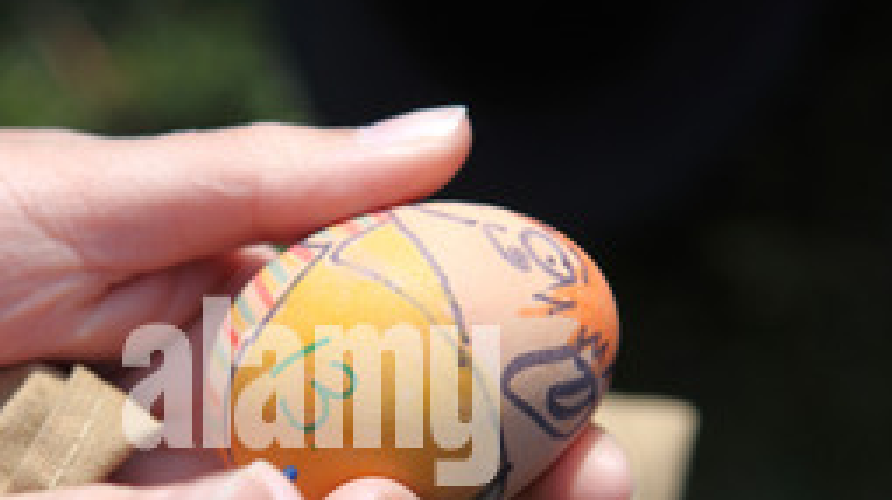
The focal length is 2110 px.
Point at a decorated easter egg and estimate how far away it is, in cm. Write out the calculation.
Pixel: (418, 354)
Opposite edges: (208, 382), (617, 323)
Apparent size = √((617 − 208)² + (382 − 323)²) = 413 px
Physical size ≈ 6.2 cm
Distance = focal length × physical size / apparent size = 2110 × 6.2 / 413 = 31.7 cm
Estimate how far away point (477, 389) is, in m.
0.315
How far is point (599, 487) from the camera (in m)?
0.338
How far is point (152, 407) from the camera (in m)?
0.354
